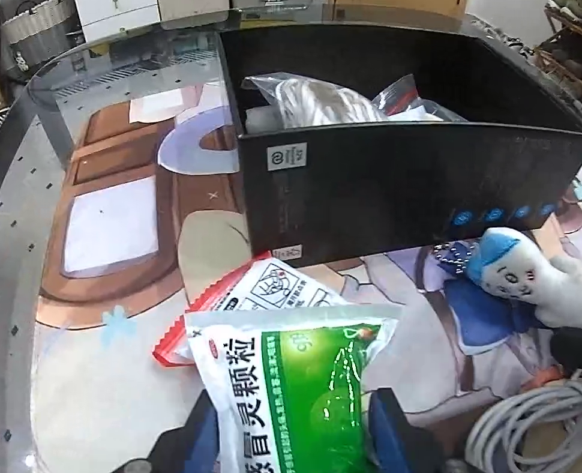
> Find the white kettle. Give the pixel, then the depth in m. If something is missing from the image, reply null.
null
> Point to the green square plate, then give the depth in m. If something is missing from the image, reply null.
null
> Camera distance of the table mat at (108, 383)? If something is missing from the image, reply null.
0.131 meters
